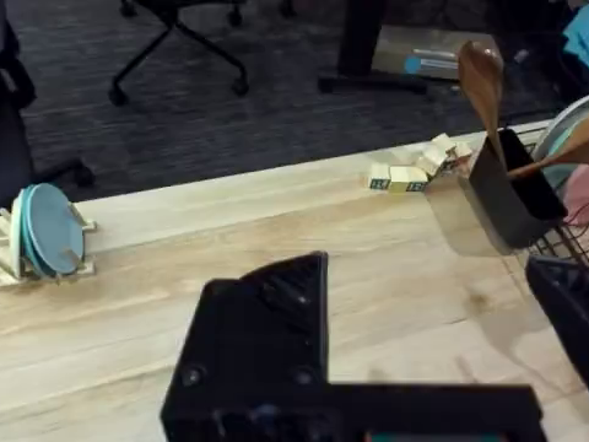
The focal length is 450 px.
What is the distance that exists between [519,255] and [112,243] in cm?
61.2

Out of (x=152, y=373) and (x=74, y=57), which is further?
(x=74, y=57)

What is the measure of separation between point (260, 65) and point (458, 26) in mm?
1096

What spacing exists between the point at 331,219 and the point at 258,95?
1.468m

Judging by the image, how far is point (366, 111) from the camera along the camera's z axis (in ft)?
6.635

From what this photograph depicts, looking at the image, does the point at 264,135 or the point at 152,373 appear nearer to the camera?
the point at 152,373

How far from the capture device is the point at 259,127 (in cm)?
193.9

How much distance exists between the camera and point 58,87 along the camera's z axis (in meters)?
1.997

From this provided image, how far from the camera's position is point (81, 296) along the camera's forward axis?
2.021 feet

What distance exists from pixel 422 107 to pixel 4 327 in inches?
74.04

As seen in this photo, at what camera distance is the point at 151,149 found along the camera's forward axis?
1.849 metres

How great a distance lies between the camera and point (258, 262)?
0.650m

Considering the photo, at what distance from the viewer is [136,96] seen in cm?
199.4

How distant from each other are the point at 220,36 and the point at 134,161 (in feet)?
2.683

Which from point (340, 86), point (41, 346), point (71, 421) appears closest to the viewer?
point (71, 421)

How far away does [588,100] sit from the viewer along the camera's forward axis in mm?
622

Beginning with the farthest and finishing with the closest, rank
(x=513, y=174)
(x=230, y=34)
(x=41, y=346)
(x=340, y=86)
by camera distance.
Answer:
(x=230, y=34)
(x=340, y=86)
(x=513, y=174)
(x=41, y=346)

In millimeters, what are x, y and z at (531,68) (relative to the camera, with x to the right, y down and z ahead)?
(1231, -792, 2236)

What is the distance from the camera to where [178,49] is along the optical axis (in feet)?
7.071

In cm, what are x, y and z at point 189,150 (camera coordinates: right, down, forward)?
(-42.3, -28.6, 185.9)

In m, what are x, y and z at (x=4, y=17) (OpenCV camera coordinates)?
(-0.688, -0.483, 1.126)

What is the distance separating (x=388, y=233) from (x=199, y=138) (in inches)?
53.89

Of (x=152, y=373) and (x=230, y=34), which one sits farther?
(x=230, y=34)
